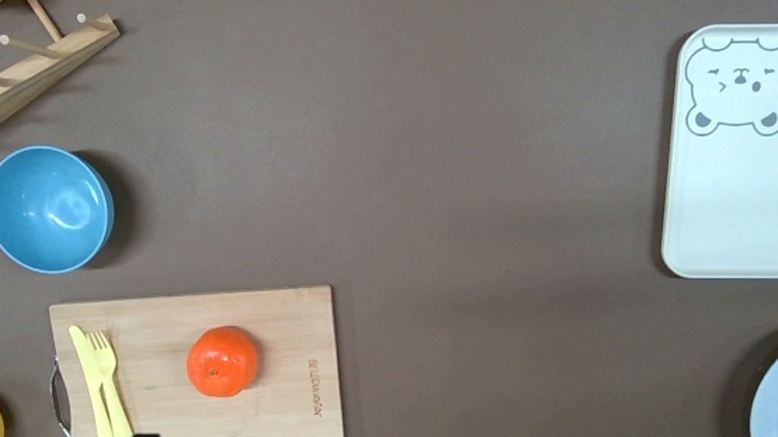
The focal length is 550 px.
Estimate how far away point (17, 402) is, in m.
0.66
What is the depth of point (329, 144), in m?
0.60
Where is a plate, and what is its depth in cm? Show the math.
Location: (733, 218)
Opposite edges: (732, 25), (732, 277)
Apparent size = 277 - 25 = 252 px
Physical size ~ 27.0 cm
Depth = focal length * physical size / apparent size = 550 * 27.0 / 252 = 58.9 cm
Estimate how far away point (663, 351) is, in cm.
62.5
